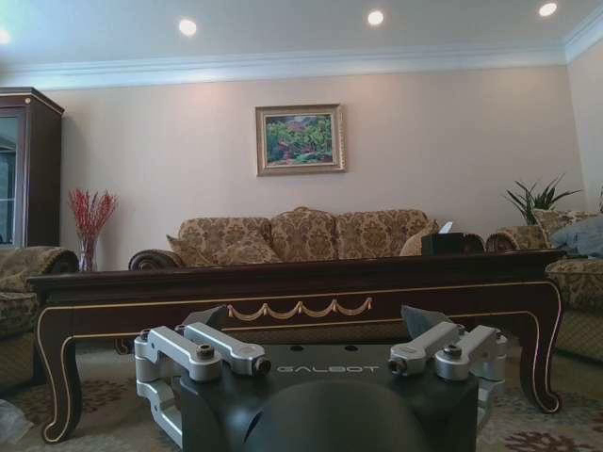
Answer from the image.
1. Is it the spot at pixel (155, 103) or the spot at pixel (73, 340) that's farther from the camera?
The spot at pixel (155, 103), it's more distant.
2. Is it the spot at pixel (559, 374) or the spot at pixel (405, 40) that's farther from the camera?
The spot at pixel (405, 40), it's more distant.
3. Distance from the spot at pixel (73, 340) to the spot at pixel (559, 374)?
About 1.78 meters.
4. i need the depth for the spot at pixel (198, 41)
It's 3.14 meters away.
